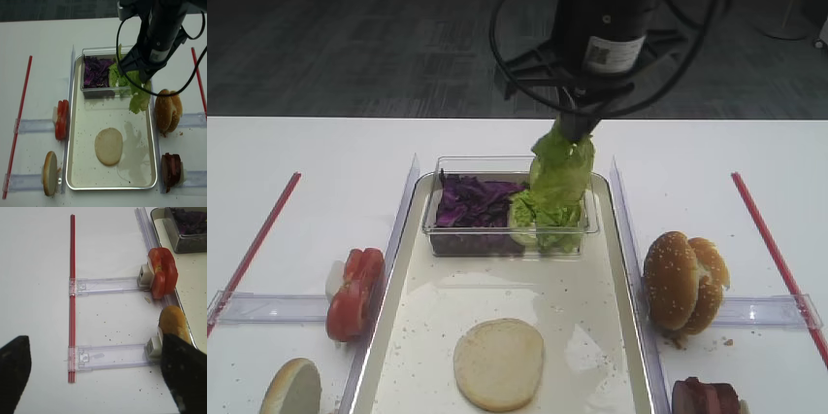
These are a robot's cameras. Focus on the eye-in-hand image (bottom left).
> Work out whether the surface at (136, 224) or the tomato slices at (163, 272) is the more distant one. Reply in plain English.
The surface at (136, 224) is further away.
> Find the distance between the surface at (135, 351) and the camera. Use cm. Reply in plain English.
Roughly 33.9 centimetres from the viewpoint.
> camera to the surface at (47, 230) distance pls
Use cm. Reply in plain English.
The depth is 47.8 centimetres.
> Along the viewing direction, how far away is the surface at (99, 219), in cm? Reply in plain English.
I'd say 50.4 centimetres.
